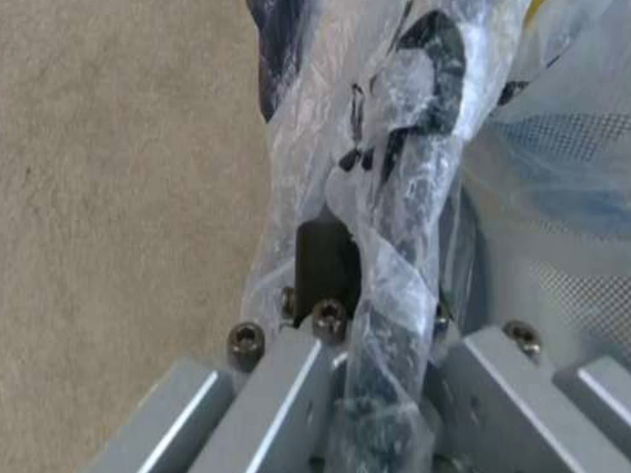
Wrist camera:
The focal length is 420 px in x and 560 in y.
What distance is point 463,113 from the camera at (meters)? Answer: around 0.100 m
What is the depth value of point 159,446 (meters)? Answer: around 0.074 m
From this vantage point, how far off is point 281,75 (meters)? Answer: around 0.175 m
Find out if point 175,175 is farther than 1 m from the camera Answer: no
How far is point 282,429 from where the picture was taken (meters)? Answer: around 0.077 m
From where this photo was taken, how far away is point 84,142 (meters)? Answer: around 0.454 m
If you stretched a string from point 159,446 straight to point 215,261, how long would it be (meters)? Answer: around 0.410 m
